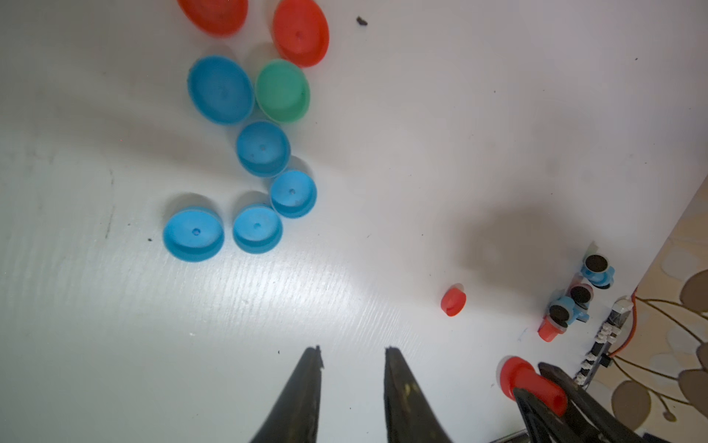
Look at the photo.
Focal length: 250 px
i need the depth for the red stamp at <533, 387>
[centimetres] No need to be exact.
Around 17 centimetres
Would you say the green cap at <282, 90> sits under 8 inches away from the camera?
Yes
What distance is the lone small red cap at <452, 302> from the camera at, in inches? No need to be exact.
Around 10 inches
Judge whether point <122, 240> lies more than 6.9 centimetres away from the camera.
Yes
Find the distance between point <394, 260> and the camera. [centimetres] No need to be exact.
Around 20 centimetres
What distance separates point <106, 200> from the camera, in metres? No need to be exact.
Around 0.11 metres
